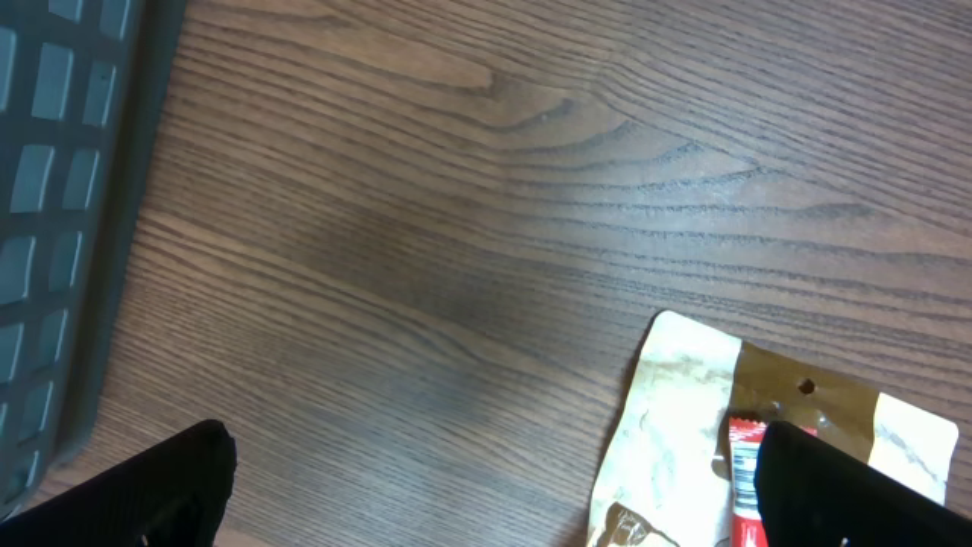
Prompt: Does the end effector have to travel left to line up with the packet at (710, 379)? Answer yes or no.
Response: no

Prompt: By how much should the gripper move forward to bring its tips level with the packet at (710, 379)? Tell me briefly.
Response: Looking down the gripper's axis, the fingertips are behind the packet at (710, 379) by 0.123m.

